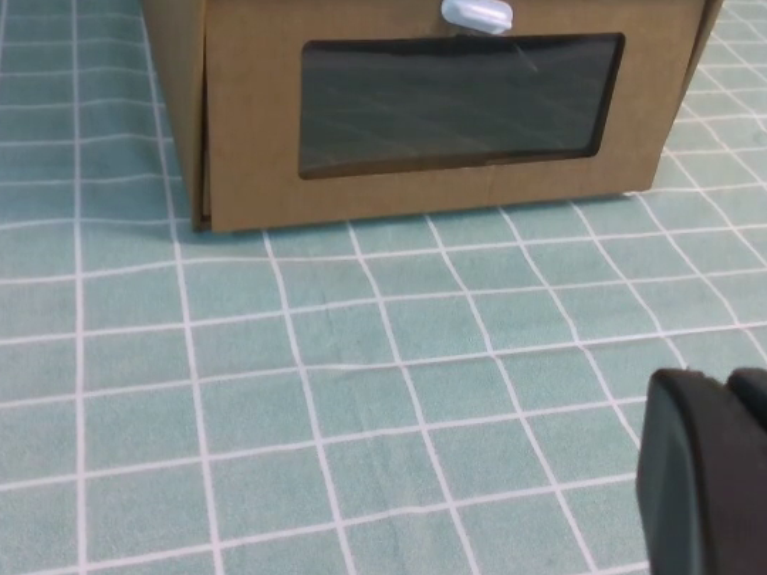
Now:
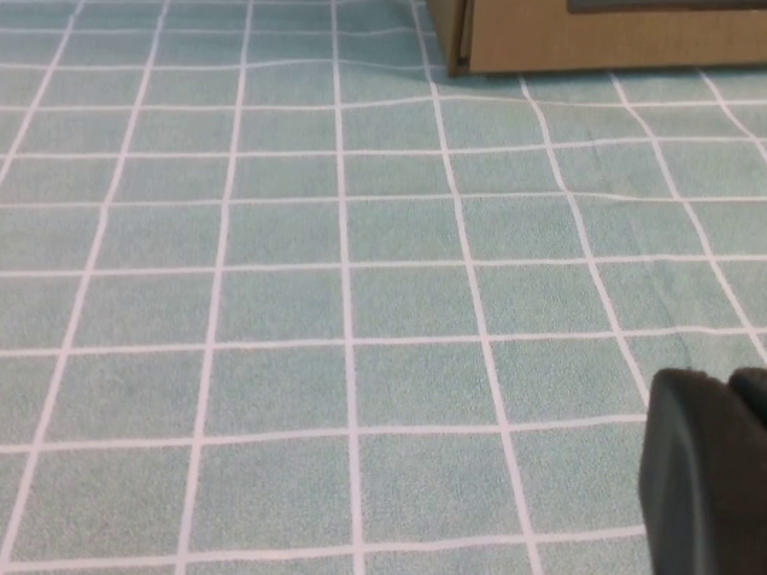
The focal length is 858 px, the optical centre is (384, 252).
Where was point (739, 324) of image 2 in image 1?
[442, 499]
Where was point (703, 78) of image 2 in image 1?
[428, 223]
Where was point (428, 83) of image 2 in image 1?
[172, 243]
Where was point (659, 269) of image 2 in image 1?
[379, 444]
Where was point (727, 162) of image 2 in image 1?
[443, 319]
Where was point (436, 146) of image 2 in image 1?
[179, 319]
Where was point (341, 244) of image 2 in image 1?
[78, 450]
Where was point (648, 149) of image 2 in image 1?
[375, 310]
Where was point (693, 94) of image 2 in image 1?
[419, 241]
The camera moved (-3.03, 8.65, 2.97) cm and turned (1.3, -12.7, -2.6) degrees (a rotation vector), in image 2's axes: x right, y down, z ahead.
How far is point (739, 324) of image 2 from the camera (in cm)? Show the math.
Same point in image 1: (442, 499)
Lens distortion: small
With the camera's turn undone = (442, 499) rotated by (-1.3, 12.7, 2.6) degrees = (628, 537)
Parallax in y = 537 − 324 = 213 px
Pixels from centre = 537 − 252 = 285 px
Depth = (focal length × move down − pixels from centre × move ahead) / parallax = (858 × 8.65 − 285 × 2.97) / 213 = (7421.7 − 846.45) / 213 = 6575.25 / 213 = 30.9 cm
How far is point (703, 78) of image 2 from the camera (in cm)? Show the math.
Same point in image 1: (428, 223)
Lens distortion: small
With the camera's turn undone = (428, 223) rotated by (-1.3, 12.7, 2.6) degrees = (625, 248)
Parallax in y = 248 − 78 = 170 px
Pixels from centre = 248 − 252 = -4 px
Depth = (focal length × move down − pixels from centre × move ahead) / parallax = (858 × 8.65 − (-4) × 2.97) / 170 = (7421.7 − (-11.88)) / 170 = 7433.58 / 170 = 43.7 cm
